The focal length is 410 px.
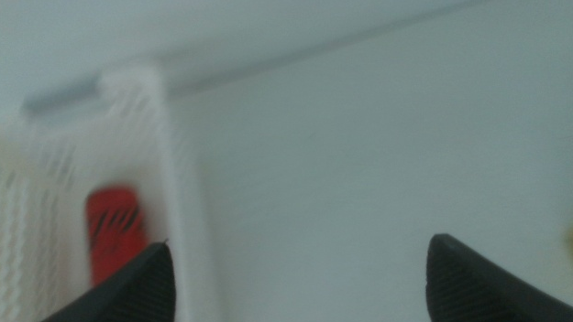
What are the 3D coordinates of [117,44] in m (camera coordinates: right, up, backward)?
(-0.184, 0.128, -0.456)

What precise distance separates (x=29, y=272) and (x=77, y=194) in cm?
11.0

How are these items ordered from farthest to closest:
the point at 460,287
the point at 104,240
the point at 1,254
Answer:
1. the point at 104,240
2. the point at 1,254
3. the point at 460,287

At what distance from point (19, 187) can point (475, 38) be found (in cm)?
54.9

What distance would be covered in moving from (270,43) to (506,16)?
1.011 ft

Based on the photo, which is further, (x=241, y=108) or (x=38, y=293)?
(x=241, y=108)

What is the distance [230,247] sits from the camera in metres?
0.451

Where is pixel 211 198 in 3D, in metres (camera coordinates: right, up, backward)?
(-0.087, -0.044, -0.482)

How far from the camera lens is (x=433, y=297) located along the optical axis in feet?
0.374

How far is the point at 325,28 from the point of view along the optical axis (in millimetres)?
515

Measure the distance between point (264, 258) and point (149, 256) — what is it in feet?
1.128

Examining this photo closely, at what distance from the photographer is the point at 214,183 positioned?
1.612 ft

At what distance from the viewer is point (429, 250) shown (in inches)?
4.57

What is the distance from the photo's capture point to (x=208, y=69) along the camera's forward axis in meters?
0.526

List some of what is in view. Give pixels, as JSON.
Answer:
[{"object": "dustbin wall", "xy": [177, 209]}]

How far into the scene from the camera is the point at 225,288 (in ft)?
1.412

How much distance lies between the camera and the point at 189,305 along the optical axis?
283mm

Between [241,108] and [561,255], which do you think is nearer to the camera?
[561,255]
